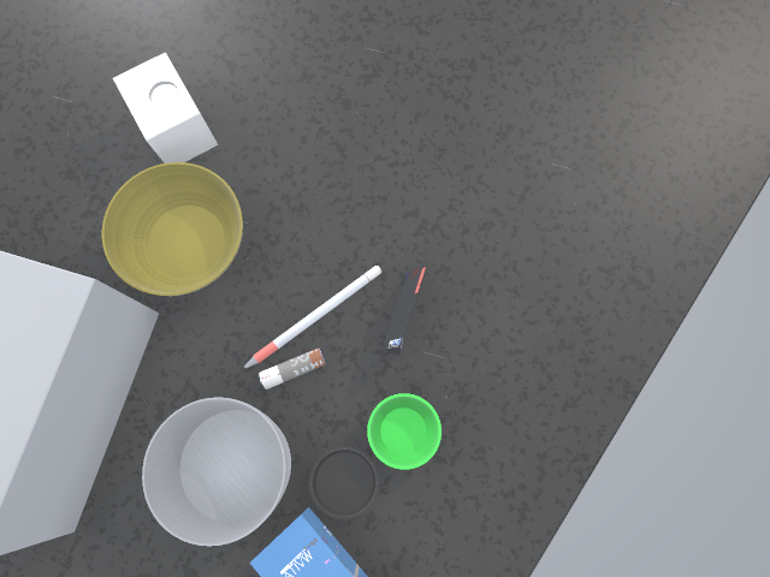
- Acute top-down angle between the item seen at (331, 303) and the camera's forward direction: 53°
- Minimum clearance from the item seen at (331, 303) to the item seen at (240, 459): 0.028 m
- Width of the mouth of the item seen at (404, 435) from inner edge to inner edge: 0.050 m
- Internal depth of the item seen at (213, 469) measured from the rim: 0.059 m
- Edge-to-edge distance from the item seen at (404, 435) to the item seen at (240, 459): 0.058 m
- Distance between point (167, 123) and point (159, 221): 0.083 m
